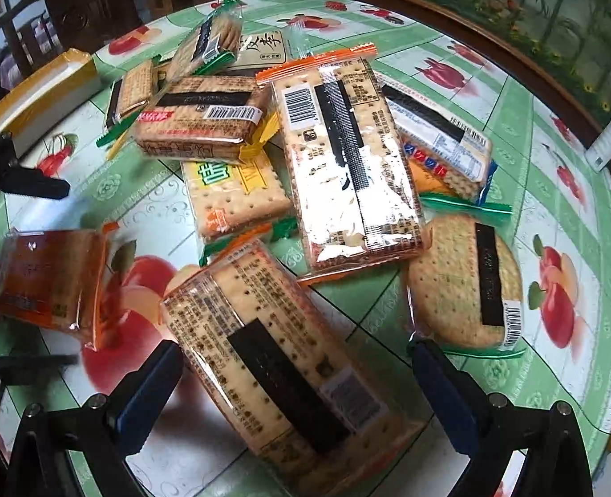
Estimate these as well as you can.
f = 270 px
the point at (329, 247) z-depth	0.116 m.
estimated depth of the point at (318, 419)	0.086 m.
the point at (476, 266) depth (from camera)	0.121 m.
the point at (480, 70) depth value	0.297 m.
the point at (480, 70) / the point at (240, 354) distance	0.485 m.
line length the point at (293, 285) to the point at (476, 266)	0.094 m.
the point at (240, 354) range from camera	0.094 m.
